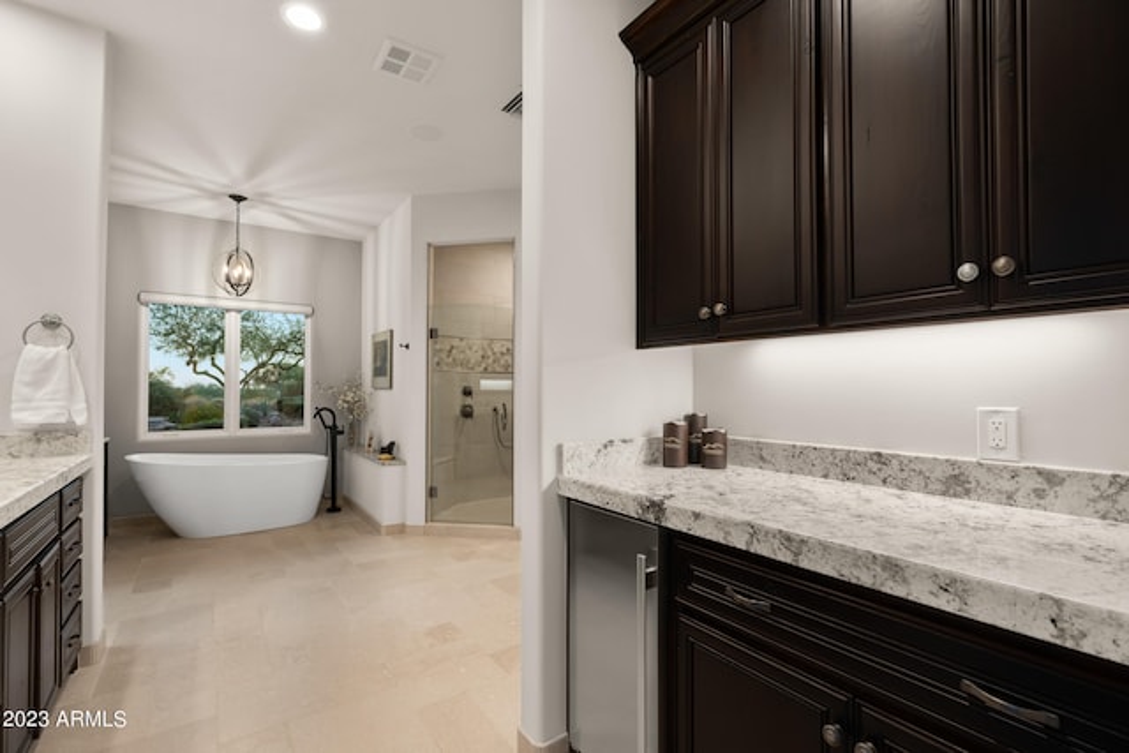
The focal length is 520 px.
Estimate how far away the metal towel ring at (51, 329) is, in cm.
229.1
